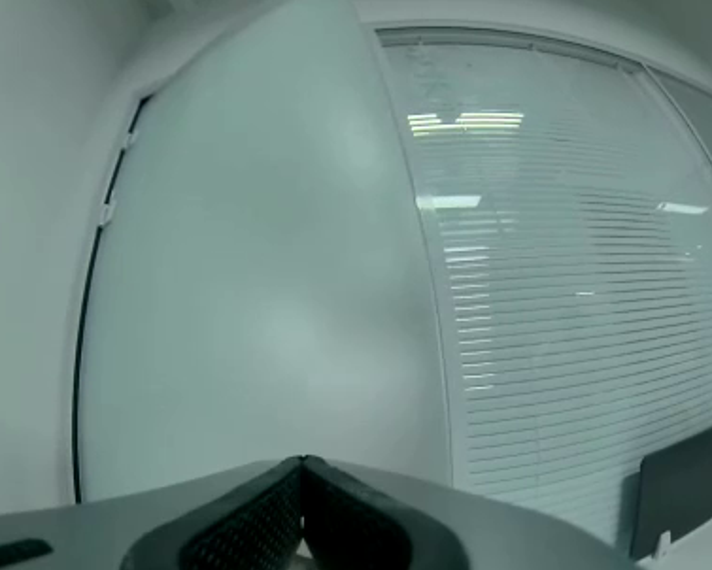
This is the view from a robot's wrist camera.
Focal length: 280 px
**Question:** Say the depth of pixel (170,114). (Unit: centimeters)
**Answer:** 84.7

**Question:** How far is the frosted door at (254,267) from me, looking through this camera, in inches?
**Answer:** 24.1

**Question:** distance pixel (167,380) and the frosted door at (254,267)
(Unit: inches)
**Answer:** 13.2

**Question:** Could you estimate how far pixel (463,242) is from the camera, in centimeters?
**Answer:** 59.1

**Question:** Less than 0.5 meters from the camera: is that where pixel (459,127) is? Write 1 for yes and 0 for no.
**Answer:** 0

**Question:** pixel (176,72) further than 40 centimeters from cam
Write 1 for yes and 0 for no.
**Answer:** 1

